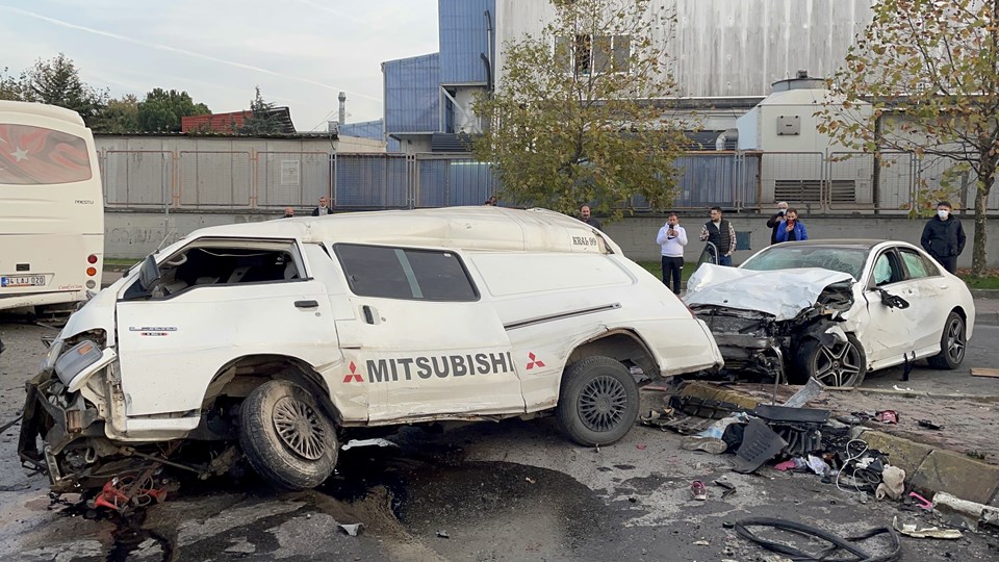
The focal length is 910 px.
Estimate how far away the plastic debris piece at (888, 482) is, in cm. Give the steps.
Edge pixels: (890, 465), (890, 499)
True size ≈ 21.2 cm
Apparent size = 499 − 465 = 34 px
Distance = focal length × true size / apparent size = 910 × 21.2 / 34 = 567.4 cm
